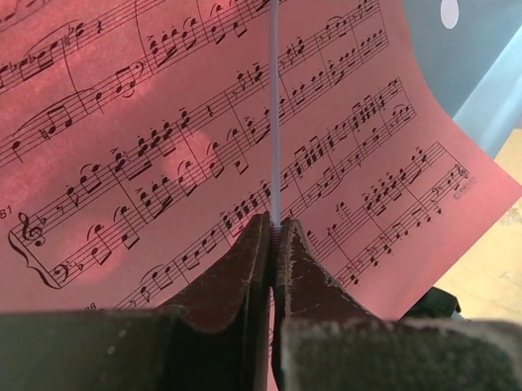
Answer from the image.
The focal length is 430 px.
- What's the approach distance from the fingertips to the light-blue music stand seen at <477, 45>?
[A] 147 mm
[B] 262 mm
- [A] 147 mm
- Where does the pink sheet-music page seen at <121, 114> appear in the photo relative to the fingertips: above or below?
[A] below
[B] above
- [B] above
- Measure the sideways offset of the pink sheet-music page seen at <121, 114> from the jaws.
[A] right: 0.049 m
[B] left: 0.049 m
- [B] left: 0.049 m
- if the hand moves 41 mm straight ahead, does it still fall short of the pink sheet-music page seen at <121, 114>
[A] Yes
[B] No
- [B] No
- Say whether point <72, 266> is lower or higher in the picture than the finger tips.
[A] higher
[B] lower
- [B] lower
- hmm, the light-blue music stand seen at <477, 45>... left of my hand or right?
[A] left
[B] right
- [B] right
